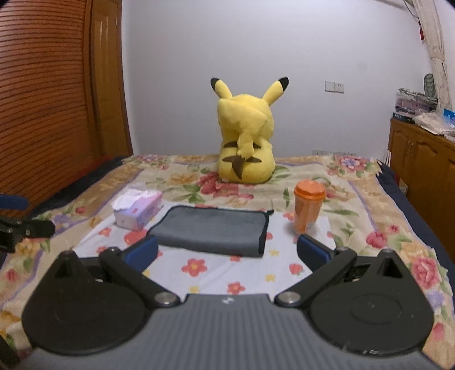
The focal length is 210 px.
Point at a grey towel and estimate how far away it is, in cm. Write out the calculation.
Position in the image: (210, 230)
Endpoints: (151, 227), (266, 234)
Span in the image = √((266 − 151)² + (234 − 227)²) = 115 px
Real span ≈ 30.8 cm
Depth = focal length × real span ÷ span in the image = 210 × 30.8 ÷ 115 = 56.2 cm
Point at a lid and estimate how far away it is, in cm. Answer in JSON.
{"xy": [307, 189], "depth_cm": 47.9}
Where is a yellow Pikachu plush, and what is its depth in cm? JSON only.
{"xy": [245, 120], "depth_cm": 74.7}
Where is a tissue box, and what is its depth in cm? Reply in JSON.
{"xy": [135, 217], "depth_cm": 54.1}
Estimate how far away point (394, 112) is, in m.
1.38
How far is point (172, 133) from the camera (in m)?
1.96
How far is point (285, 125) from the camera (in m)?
1.72
